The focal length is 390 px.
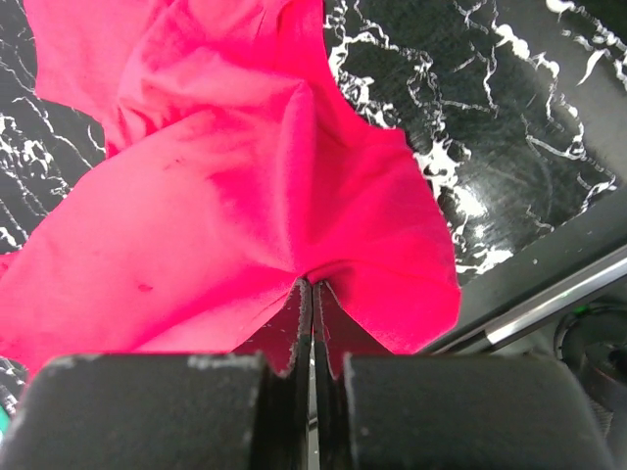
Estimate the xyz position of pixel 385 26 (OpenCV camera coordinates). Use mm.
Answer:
(52, -163, 292)

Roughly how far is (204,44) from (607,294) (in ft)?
1.21

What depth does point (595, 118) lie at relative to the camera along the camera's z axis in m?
0.26

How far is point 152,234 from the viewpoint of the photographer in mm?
350

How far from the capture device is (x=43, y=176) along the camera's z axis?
1.416 feet

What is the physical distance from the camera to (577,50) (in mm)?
258

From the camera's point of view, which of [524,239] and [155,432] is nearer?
[155,432]

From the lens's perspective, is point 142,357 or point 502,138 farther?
point 502,138

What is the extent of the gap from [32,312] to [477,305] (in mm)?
456

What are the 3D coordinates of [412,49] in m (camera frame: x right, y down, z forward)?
(0.073, -0.144, 0.289)

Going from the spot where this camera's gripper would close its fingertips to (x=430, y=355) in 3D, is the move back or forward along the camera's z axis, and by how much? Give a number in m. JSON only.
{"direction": "back", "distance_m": 0.114}

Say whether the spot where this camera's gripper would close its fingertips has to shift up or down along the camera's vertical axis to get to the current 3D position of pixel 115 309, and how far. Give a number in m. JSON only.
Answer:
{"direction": "down", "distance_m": 0.052}

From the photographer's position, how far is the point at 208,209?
32.4cm

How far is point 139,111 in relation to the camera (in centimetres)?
34.5

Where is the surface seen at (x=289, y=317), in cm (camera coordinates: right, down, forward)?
(-0.8, 2.1, 10.3)

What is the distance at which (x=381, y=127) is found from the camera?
1.010ft

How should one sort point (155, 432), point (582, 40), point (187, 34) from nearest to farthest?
point (155, 432) < point (582, 40) < point (187, 34)

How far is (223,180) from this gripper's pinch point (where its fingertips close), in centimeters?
19.7

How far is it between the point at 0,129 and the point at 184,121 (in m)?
0.28

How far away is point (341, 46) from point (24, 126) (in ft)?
1.22

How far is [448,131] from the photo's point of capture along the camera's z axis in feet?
0.96

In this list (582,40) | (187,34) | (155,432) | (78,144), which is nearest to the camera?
(155,432)

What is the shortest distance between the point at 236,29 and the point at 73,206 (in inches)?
8.72

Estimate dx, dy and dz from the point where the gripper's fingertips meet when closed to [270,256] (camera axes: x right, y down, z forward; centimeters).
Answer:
(-3.4, -0.6, 15.0)

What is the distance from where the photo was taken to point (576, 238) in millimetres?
288

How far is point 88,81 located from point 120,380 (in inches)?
17.31

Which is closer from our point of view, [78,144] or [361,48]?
[361,48]
